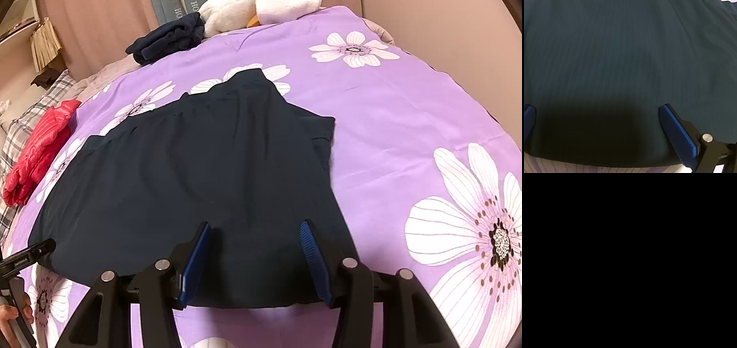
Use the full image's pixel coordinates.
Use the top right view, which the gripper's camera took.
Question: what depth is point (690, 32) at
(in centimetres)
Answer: 18.1 centimetres from the camera.

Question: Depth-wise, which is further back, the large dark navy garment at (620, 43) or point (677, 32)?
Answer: Farther: point (677, 32)

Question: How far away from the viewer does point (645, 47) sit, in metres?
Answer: The camera is 0.147 metres from point (645, 47).

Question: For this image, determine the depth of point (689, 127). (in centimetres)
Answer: 9.1 centimetres or so.

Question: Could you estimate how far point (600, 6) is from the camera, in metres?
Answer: That's 0.156 metres.

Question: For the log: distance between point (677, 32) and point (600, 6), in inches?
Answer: The distance is about 3.9 inches.

